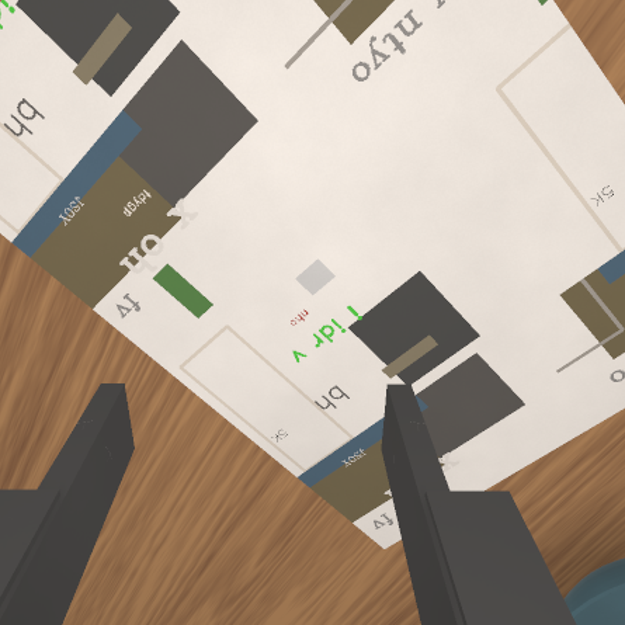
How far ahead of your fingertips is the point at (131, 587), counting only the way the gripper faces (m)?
Approximately 0.091 metres.
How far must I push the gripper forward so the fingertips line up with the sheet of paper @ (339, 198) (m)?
0.083 metres or so.
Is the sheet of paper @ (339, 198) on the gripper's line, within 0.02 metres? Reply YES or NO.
NO
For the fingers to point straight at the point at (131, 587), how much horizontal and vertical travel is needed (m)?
Translate 0.086 metres left and 0.198 metres down.
